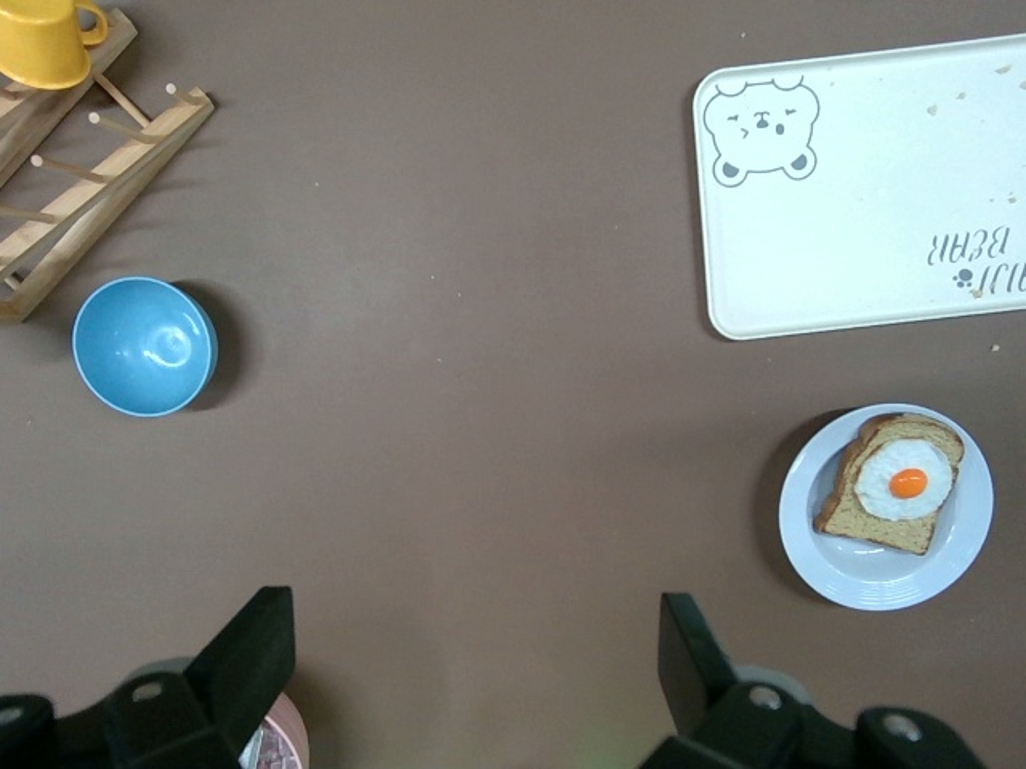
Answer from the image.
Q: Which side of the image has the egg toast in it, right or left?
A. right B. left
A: A.
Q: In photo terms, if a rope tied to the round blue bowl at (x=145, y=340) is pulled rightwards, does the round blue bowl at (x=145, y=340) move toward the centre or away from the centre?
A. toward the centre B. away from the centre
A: A.
